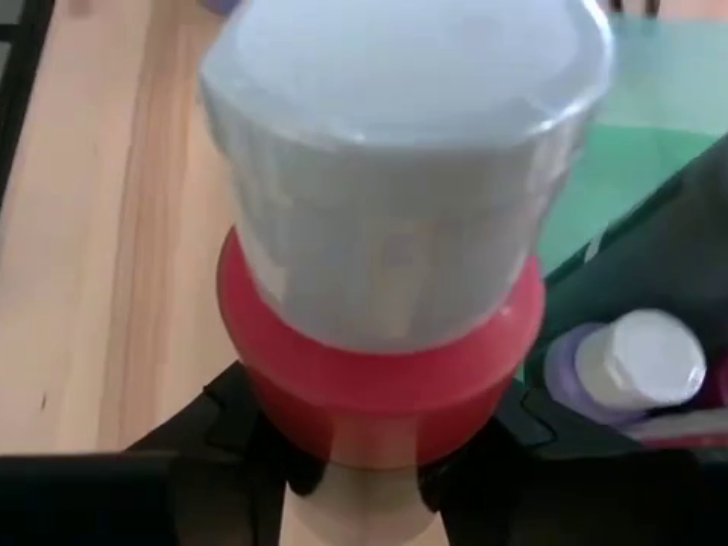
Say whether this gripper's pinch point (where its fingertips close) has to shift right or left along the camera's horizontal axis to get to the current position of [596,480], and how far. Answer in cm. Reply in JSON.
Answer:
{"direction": "right", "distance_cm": 2.4}

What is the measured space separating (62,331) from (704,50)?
353 millimetres

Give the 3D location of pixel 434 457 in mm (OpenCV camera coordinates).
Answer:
(9, 24, 67)

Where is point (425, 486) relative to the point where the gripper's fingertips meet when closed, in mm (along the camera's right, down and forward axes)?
(10, 14, -34)

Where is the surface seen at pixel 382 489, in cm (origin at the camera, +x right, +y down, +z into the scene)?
(0.3, 3.1, 7.2)

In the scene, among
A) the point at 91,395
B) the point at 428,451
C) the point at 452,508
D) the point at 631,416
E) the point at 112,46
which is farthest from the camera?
the point at 112,46

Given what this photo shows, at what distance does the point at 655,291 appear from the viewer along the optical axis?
0.161m

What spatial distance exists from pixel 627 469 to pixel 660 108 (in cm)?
33.0

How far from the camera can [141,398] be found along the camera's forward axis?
0.221 m

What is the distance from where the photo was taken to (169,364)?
22.8 cm

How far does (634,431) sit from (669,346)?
28 millimetres

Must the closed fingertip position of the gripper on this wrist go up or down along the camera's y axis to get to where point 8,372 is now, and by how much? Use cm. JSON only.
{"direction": "down", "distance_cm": 2.9}

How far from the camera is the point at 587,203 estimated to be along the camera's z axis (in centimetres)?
28.8

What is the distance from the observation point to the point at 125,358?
22.7cm

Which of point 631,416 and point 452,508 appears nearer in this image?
point 452,508

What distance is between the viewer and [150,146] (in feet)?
0.889

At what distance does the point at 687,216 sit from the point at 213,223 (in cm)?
20.4

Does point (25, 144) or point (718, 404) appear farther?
point (25, 144)

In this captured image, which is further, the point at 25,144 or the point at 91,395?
the point at 25,144

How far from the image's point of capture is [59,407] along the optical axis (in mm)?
215

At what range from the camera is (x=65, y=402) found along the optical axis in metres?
0.216

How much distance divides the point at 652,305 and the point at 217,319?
17.9cm

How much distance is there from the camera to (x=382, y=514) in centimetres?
8.2

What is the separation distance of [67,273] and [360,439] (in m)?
0.235

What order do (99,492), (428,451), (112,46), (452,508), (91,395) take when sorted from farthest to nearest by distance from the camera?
1. (112,46)
2. (91,395)
3. (452,508)
4. (428,451)
5. (99,492)

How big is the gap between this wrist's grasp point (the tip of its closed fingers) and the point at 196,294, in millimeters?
157

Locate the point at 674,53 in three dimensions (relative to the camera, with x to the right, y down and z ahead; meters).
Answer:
(0.161, -0.114, 0.272)
